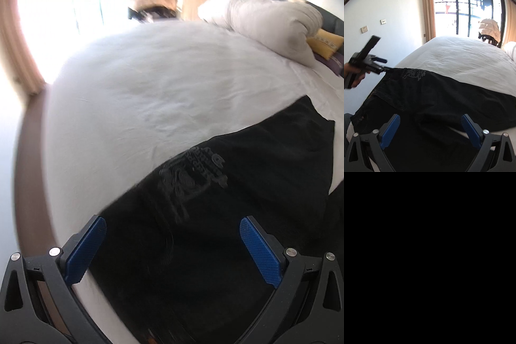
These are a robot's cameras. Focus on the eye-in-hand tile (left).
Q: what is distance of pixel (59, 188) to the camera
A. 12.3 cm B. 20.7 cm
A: B
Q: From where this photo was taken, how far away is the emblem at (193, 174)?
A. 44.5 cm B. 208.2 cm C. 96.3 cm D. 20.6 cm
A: D
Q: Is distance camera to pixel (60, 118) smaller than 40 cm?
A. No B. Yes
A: B
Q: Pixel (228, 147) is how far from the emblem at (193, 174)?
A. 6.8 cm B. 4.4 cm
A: A
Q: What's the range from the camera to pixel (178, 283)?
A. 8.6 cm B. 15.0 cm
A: B
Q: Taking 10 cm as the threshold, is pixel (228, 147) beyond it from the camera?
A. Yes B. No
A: A
